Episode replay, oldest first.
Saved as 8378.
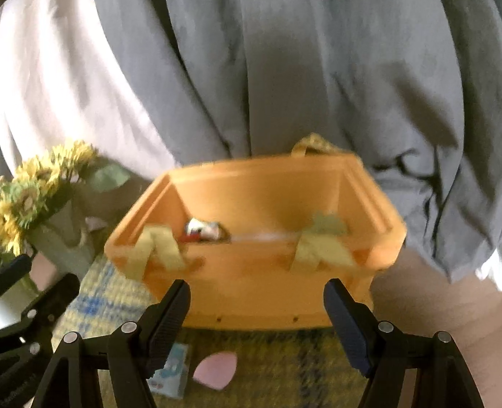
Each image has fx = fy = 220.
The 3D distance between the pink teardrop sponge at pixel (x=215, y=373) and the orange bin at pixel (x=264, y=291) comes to 4.0 inches.
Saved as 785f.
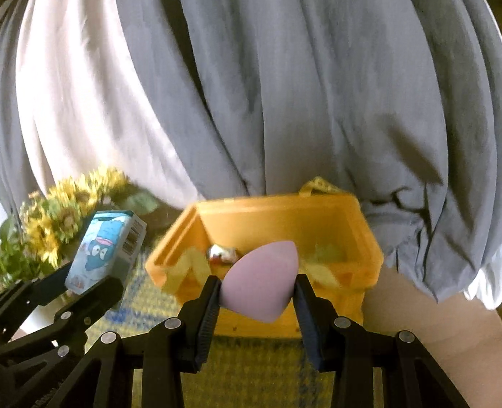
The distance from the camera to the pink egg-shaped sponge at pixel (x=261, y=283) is 4.3 inches.
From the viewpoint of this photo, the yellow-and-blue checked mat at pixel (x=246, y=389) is 8.5 inches away.
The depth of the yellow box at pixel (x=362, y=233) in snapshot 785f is 10.3 inches.
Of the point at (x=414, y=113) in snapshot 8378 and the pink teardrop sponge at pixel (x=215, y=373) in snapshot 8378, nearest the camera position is the pink teardrop sponge at pixel (x=215, y=373) in snapshot 8378.
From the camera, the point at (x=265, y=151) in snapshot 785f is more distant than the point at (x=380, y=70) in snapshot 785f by 5.6 inches.
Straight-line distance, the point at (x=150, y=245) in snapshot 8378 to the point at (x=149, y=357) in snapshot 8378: 5.1 inches.
